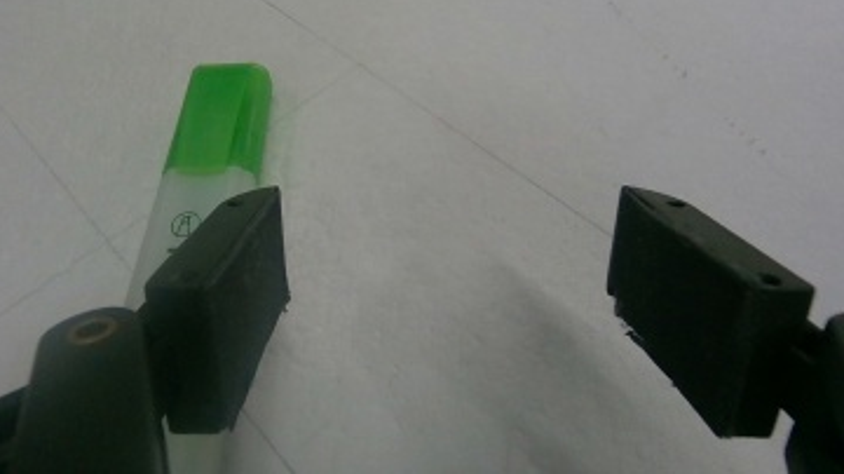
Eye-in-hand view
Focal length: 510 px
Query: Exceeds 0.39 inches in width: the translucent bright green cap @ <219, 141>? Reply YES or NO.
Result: YES
